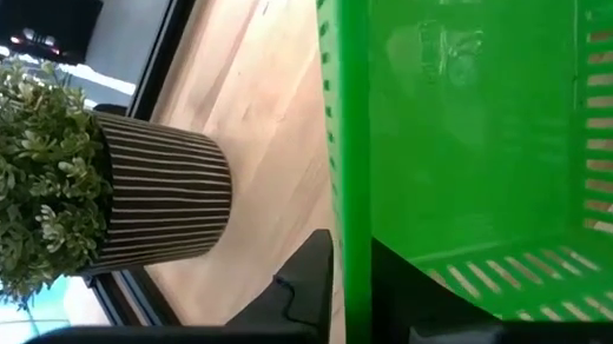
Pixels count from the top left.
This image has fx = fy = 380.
Prompt: the spot at (185, 164) further from lens than the spot at (443, 198)
Response: Yes

Prompt: Give the depth of the spot at (457, 71) relative to the camera.
Response: Approx. 17.6 cm

Prompt: How much distance lies between the spot at (492, 275) and the spot at (443, 198), point to point?
Response: Approx. 4.1 cm

Prompt: From the camera, how far is the spot at (169, 286)?
Response: Approx. 41.6 cm

Prompt: Distance from camera: which is greater, the spot at (492, 275) or the spot at (33, 13)?
Response: The spot at (33, 13)

